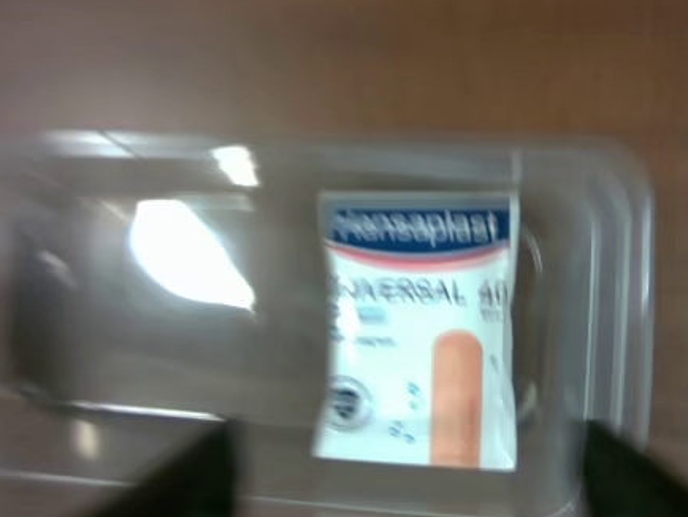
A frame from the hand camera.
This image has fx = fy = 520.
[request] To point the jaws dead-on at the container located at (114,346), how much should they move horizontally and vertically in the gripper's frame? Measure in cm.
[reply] 15.8 cm left and 8.1 cm down.
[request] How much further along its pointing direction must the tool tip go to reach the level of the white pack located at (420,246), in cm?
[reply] 11.2 cm.
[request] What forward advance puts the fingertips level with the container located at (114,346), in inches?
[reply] 5.7 in.
